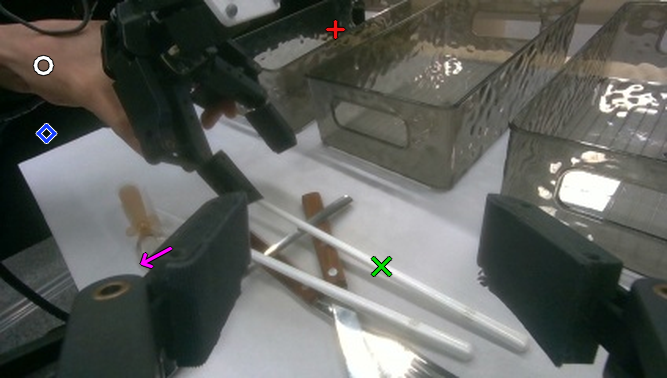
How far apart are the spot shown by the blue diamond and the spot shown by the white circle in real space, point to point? 1141 mm
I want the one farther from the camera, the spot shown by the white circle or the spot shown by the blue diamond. The spot shown by the blue diamond
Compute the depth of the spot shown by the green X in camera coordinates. 228 mm
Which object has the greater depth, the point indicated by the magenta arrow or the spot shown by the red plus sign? The spot shown by the red plus sign
